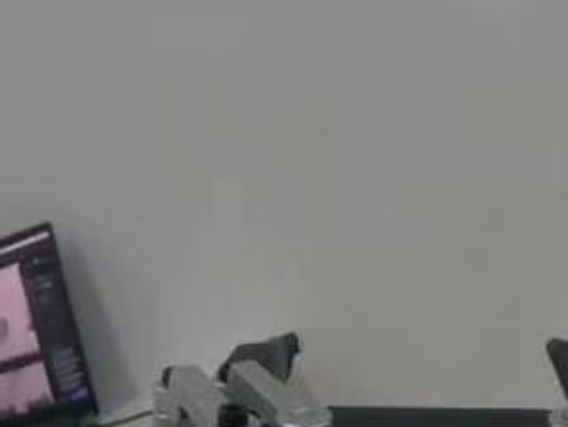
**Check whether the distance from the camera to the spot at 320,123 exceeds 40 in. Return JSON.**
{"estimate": false}

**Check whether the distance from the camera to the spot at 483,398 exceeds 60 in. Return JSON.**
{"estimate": false}

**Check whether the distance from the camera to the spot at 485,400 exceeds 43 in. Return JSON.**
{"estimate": false}

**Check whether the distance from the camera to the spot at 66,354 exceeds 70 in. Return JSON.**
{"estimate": false}

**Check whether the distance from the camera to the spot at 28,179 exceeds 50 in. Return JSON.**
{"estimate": false}

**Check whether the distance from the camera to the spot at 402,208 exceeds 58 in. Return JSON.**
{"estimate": false}

